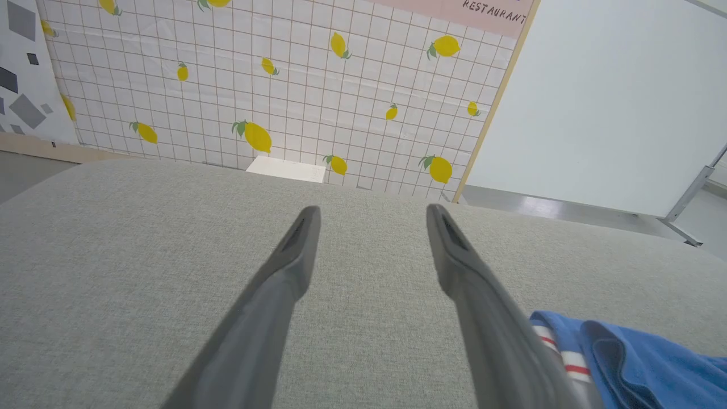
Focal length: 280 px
What's the z-distance of the spot at (65, 24) from the camera (cm)?
Roughly 67.5 cm.
how far away is the spot at (588, 207) from the camera in this shot
Answer in cm.
Roughly 124.8 cm.
When you look at this photo, can you tell me which of the two, the spot at (466, 291) or the spot at (644, 139), is positioned farther away from the camera that took it?
The spot at (644, 139).
Depth to the spot at (657, 240), please. Answer in cm.
Roughly 46.9 cm.
Range to the spot at (413, 83) (cm)?
Roughly 78.2 cm.
Need depth of the spot at (569, 113) from the camera. Answer in cm.
Roughly 101.7 cm.
The spot at (588, 207) from the spot at (644, 139), distance (cm)?
Roughly 34.9 cm.
